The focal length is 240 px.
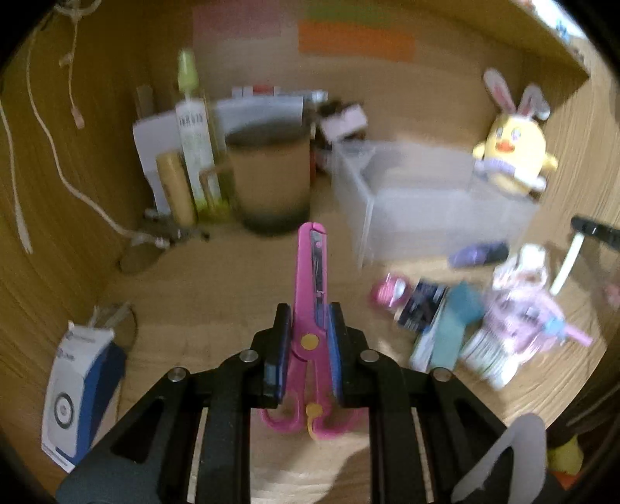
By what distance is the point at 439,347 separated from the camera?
15.2 cm

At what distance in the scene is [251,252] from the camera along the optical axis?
0.25 m

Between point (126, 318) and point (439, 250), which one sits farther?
point (439, 250)

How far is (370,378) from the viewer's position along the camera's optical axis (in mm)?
69

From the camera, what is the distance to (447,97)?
34.5 cm

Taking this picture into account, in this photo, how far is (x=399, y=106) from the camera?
0.36 meters

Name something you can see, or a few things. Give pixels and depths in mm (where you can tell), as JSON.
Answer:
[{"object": "blue-white box", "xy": [78, 392]}, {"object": "brown mug", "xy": [267, 182], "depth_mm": 220}]

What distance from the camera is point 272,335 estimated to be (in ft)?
0.29

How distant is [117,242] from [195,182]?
0.14 metres

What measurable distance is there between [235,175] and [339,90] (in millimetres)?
262

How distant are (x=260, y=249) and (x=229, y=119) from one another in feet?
0.51

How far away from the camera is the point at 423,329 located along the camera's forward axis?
157mm

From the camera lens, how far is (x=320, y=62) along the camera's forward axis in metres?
0.30

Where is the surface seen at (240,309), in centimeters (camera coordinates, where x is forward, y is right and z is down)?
(19.7, -6.1, 5.1)

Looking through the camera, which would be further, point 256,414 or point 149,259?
point 149,259

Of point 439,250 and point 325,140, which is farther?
point 325,140

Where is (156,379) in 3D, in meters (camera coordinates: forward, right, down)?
(0.141, -0.123, 0.103)

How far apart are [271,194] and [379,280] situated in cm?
13.5
